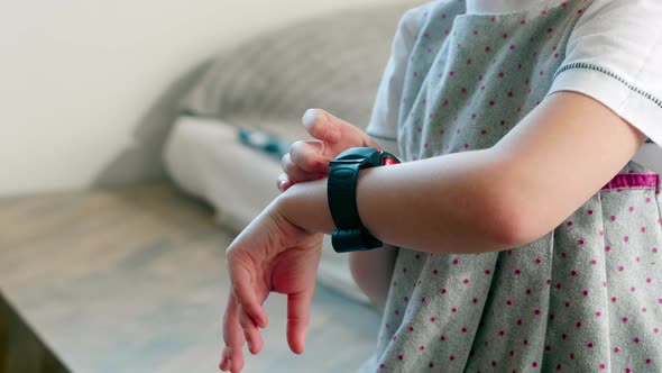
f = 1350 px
From where this photo was taken, how far away is the smartwatch near (348, 197)? Use m. Number only.
Answer: 0.803
